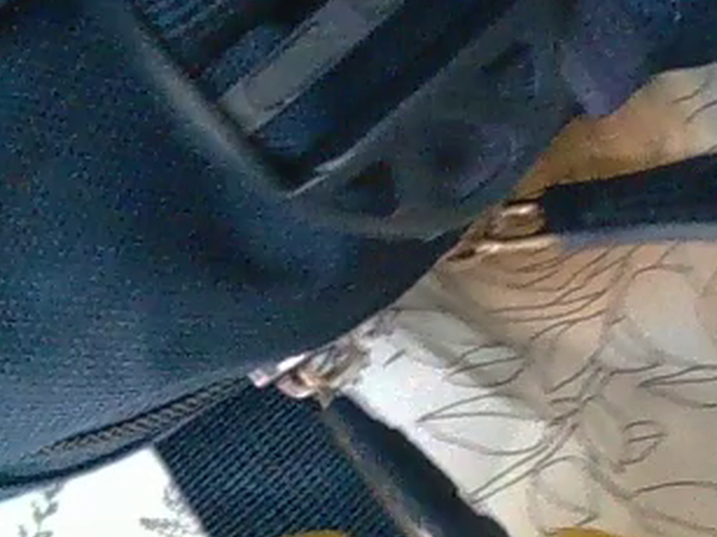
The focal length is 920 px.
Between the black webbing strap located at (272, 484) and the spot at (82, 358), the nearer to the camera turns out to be the spot at (82, 358).
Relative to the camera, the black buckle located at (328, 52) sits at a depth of 8 centimetres.
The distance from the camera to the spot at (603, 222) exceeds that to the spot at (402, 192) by 3 centimetres.
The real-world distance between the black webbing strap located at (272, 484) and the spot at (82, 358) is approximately 4 centimetres.
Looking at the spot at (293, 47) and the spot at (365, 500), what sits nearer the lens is the spot at (293, 47).
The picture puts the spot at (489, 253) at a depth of 13 centimetres.
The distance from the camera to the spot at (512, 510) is 12 centimetres.
